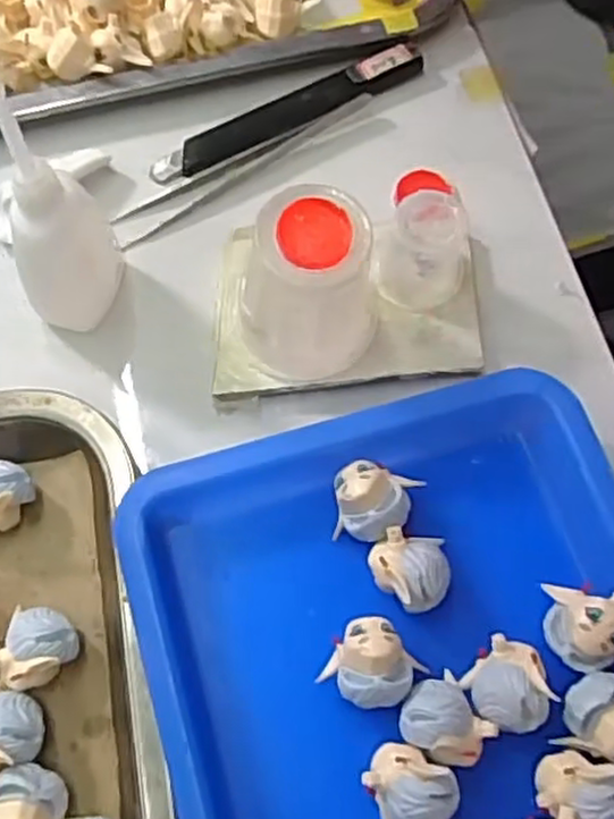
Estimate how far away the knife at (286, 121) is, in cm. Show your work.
Opposite edges: (150, 176), (419, 54)
Actual size parallel to the image plane ≈ 13.5 cm
Size in the image = √((419 − 150)² + (176 − 54)²) = 295 px
Focal length ≈ 800 px
Depth = focal length × actual size ÷ size in the image = 800 × 13.5 ÷ 295 = 36.6 cm
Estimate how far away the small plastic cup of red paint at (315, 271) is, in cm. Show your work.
Opposite edges: (306, 184), (306, 383)
Actual size parallel to the image plane ≈ 7.4 cm
Size in the image = 383 − 184 = 199 px
Depth = focal length × actual size ÷ size in the image = 800 × 7.4 ÷ 199 = 29.7 cm
